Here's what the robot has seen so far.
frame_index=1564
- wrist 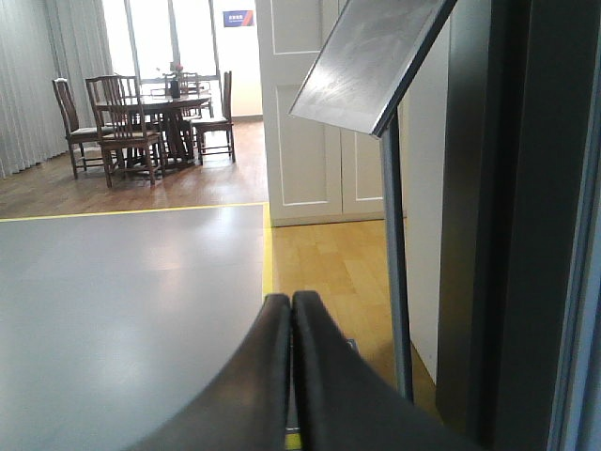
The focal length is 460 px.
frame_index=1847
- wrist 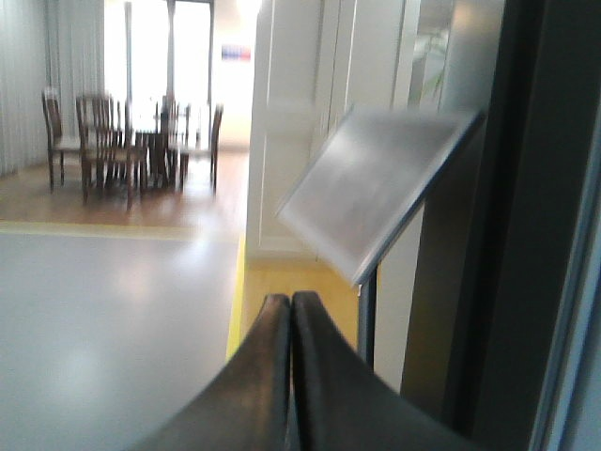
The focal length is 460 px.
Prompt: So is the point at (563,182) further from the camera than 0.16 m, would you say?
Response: yes

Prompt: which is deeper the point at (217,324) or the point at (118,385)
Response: point at (217,324)

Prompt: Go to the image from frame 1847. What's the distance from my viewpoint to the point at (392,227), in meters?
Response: 0.49

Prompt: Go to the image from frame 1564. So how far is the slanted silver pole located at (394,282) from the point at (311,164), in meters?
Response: 2.32

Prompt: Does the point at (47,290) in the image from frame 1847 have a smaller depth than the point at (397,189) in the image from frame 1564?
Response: no

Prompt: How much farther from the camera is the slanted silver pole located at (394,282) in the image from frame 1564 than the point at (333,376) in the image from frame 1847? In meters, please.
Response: 0.59

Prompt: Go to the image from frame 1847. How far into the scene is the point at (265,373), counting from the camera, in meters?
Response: 0.08

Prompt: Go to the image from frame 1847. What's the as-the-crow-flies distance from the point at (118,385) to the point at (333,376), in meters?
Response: 1.89

